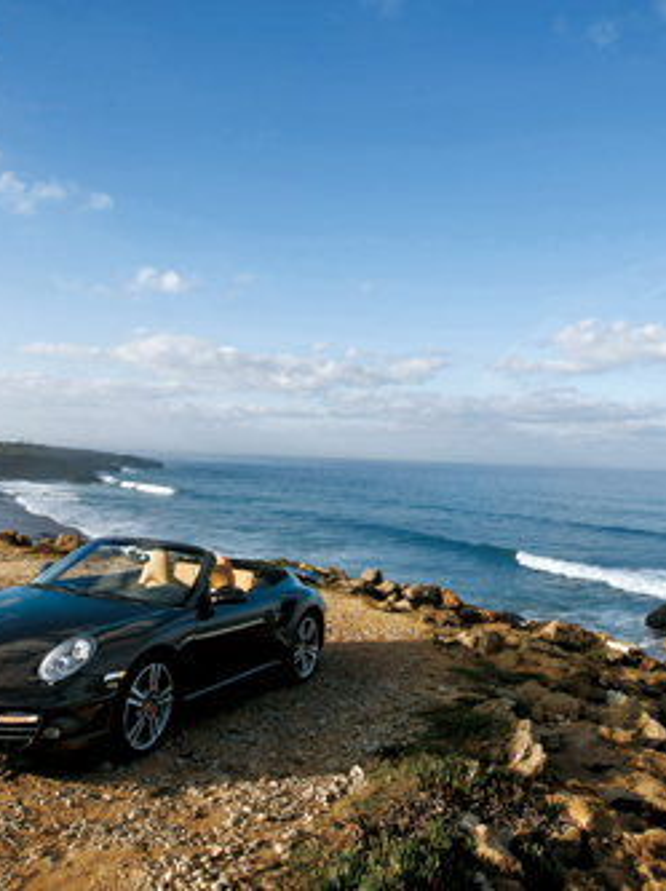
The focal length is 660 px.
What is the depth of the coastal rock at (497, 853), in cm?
366.8
